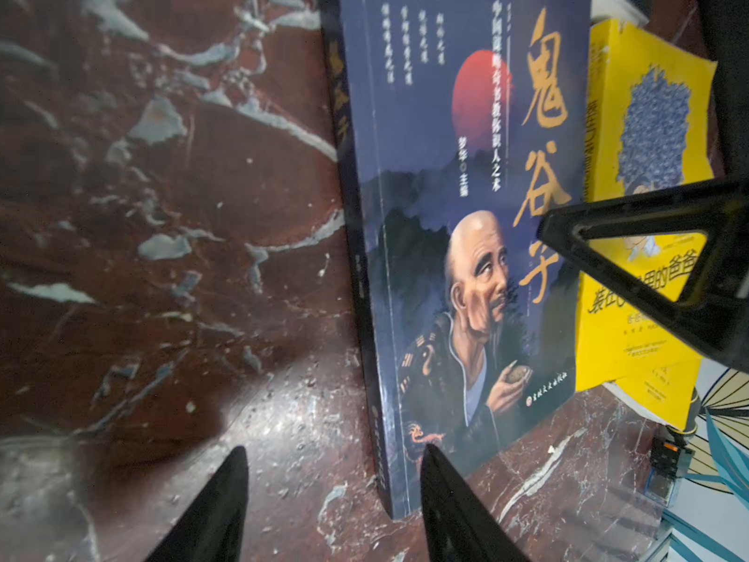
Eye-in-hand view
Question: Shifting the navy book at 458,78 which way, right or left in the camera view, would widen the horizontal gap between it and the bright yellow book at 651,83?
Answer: Left.

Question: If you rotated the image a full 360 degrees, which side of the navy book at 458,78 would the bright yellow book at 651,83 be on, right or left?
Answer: Right.

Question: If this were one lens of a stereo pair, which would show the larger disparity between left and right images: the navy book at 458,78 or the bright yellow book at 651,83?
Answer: The navy book.

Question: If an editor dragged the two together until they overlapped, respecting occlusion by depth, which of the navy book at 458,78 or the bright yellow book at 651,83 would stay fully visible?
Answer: The navy book.

